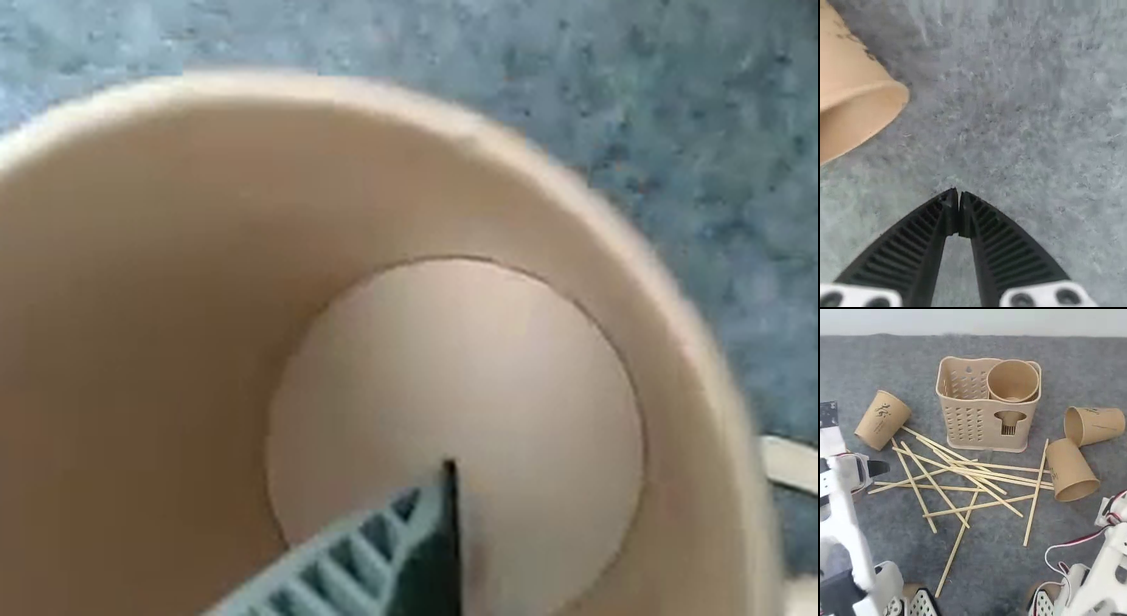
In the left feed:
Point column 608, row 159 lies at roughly 17.1 cm from the camera.
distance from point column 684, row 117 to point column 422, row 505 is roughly 7.4 cm
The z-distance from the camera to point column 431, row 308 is 16.7 cm.
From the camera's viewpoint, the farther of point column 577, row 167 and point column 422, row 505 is point column 577, row 167.
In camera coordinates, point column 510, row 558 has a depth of 16.8 cm.
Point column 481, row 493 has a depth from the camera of 16.8 cm.
